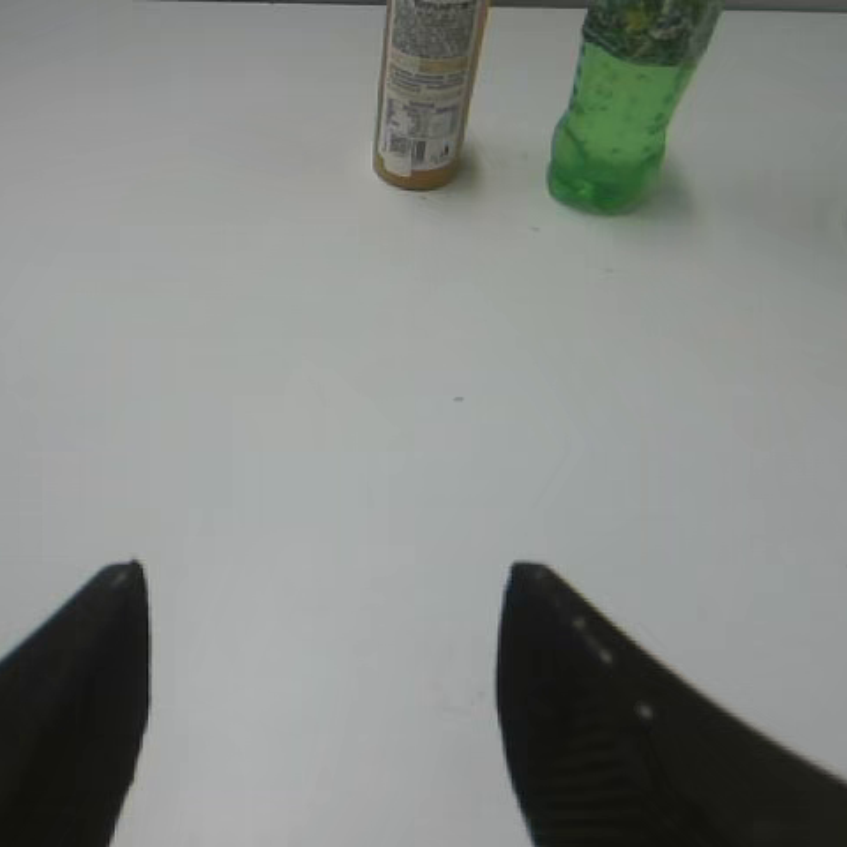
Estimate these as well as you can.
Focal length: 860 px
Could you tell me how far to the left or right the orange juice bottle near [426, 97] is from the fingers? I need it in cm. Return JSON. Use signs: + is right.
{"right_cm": 5.9}
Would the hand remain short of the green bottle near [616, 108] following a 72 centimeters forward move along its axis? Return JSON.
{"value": false}
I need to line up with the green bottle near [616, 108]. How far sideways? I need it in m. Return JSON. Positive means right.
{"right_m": 0.156}
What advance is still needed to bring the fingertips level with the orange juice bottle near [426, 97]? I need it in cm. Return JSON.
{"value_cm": 39.3}
